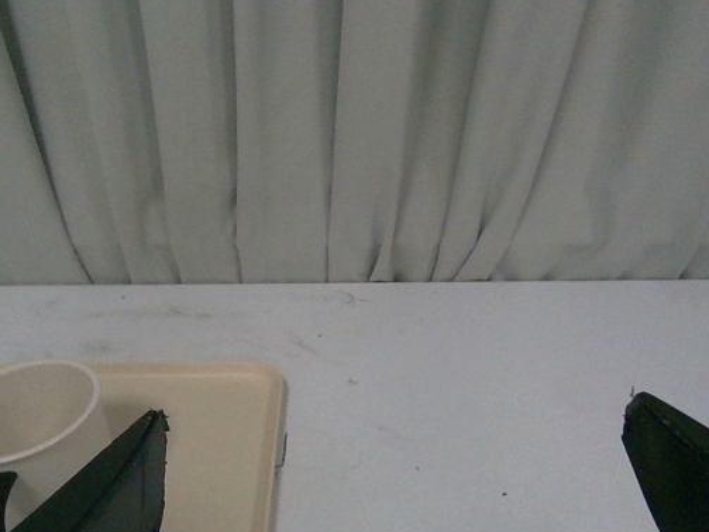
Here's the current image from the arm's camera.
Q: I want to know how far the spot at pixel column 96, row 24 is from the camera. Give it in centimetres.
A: The depth is 46.5 centimetres.
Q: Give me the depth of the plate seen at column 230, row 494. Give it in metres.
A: 0.389 metres, roughly.
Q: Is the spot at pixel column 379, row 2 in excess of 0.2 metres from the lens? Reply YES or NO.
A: YES
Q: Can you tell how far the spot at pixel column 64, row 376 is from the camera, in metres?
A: I'd say 0.379 metres.
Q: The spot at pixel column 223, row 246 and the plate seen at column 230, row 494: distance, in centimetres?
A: approx 29.1 centimetres
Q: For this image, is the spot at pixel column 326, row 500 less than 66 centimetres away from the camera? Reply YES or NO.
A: YES
